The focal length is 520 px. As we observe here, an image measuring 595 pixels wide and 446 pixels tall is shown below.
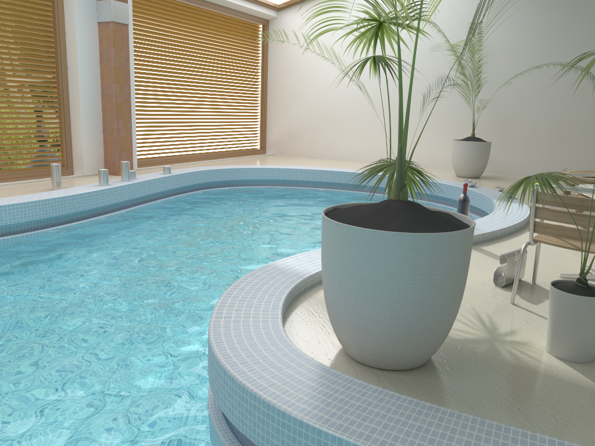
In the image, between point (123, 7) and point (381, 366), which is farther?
point (123, 7)

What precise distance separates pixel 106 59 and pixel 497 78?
6.81m

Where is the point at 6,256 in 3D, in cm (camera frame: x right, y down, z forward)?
(-254, 29, 448)

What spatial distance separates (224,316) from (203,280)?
157 cm

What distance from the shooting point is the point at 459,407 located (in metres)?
1.96

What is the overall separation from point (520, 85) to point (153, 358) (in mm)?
8808

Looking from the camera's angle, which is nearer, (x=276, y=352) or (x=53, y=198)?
(x=276, y=352)

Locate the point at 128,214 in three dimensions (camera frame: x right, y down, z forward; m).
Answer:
(-2.08, -0.10, 6.33)

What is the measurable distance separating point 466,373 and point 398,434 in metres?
0.69

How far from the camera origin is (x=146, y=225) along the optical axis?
19.0 ft

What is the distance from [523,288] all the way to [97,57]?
666 cm

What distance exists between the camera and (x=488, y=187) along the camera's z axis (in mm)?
8009

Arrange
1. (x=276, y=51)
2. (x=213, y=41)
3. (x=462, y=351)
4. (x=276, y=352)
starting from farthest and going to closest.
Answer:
(x=276, y=51)
(x=213, y=41)
(x=462, y=351)
(x=276, y=352)

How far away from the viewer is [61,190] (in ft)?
19.2

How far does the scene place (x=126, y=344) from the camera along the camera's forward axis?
293 cm

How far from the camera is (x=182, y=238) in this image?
530 cm

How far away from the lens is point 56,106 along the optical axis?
16883 mm

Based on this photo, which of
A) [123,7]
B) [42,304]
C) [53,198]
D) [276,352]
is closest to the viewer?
[276,352]

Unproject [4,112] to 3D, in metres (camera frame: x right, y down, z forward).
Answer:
(-3.91, -1.47, 6.87)

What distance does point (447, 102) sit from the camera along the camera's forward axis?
1006 centimetres

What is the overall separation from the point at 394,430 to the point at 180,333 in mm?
1759

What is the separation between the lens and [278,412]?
1786 millimetres

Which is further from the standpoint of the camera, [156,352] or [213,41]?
[213,41]
